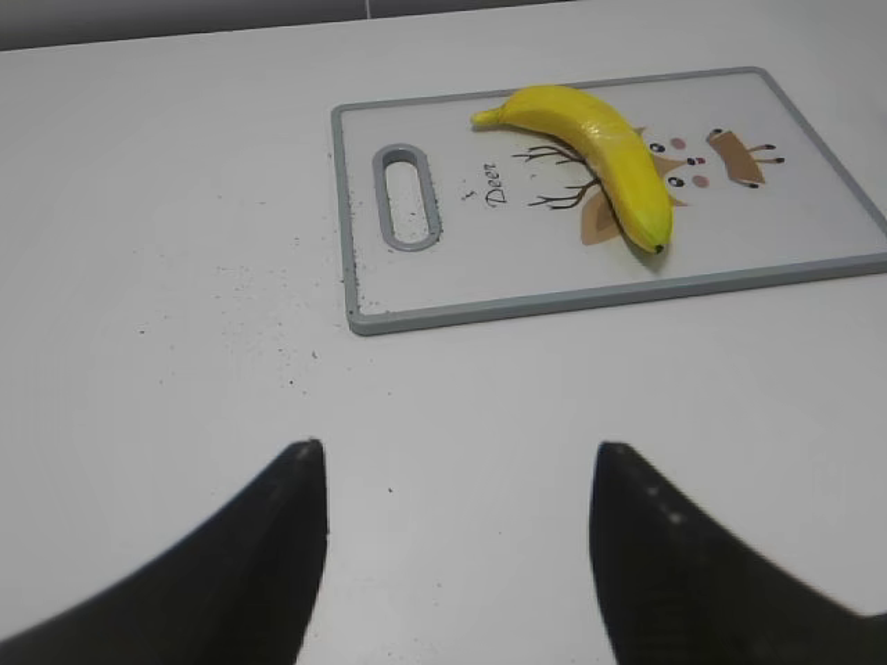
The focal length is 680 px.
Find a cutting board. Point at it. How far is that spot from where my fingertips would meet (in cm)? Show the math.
Where the fingertips would meet: at (458, 496), depth ≈ 12.0 cm
Cutting board: at (458, 297), depth ≈ 42.3 cm
Forward = object depth - fingertip depth = 42.3 - 12.0 = 30.3 cm
Right of the fingertips ≈ 0.5 cm
Down from the fingertips ≈ -4.2 cm
Distance = √(forward² + right² + down²) = √(30.3² + 0.5² + (-4.2)²) = 30.6 cm
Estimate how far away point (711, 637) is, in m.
0.071
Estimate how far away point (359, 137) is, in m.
0.526
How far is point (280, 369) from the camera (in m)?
0.398
